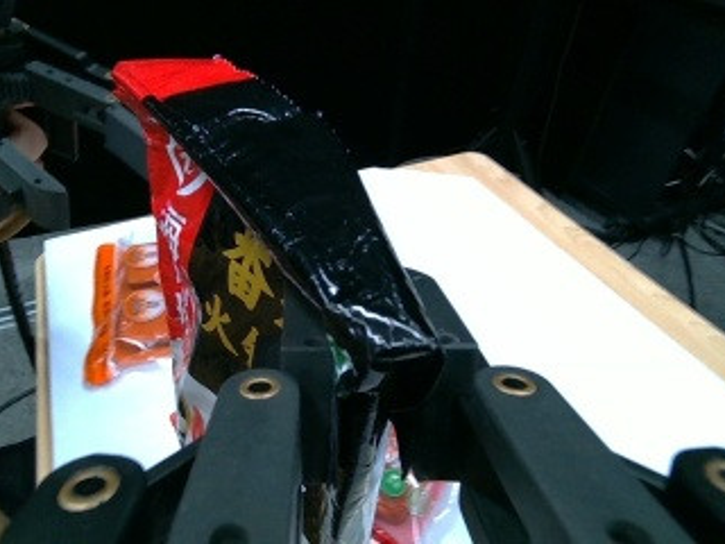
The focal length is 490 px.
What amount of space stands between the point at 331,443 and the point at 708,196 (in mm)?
2050

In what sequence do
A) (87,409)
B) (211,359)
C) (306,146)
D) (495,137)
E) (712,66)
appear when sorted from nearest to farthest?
1. (306,146)
2. (211,359)
3. (87,409)
4. (712,66)
5. (495,137)

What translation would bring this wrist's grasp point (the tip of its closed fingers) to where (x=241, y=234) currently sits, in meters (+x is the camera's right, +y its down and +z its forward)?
(-0.025, -0.017, -0.004)

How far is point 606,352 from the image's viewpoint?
1.459 feet

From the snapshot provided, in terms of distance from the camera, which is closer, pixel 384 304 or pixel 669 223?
pixel 384 304

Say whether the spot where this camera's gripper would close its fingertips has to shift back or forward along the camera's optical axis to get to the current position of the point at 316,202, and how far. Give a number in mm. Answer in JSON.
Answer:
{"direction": "back", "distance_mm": 19}

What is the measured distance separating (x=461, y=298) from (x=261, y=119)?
38.9cm

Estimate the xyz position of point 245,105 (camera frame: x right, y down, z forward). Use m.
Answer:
(-0.029, -0.041, 0.118)

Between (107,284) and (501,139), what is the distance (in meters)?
1.39

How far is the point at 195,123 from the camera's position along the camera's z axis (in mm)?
106

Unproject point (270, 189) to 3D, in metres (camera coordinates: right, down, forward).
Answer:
(-0.018, -0.016, 0.093)

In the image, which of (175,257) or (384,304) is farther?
(175,257)

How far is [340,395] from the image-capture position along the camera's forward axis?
0.08 meters

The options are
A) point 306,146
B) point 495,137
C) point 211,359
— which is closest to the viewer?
point 306,146

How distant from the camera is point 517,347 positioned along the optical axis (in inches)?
17.33

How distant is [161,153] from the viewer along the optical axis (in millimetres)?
131

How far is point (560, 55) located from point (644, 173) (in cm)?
44.8

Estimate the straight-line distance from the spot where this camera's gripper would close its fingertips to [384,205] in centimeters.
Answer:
47.9

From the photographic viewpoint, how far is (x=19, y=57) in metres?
0.23

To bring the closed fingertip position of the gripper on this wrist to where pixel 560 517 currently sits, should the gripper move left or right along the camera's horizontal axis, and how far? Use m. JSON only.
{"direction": "right", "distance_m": 0.022}

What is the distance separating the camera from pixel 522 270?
1.692 ft

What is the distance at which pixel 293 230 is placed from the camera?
0.288ft

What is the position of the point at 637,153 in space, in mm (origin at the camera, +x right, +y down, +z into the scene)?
(812, -354, 1543)

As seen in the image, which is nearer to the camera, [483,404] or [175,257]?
[483,404]

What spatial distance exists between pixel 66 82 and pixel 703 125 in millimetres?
1789

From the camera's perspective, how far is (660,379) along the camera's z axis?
428 millimetres
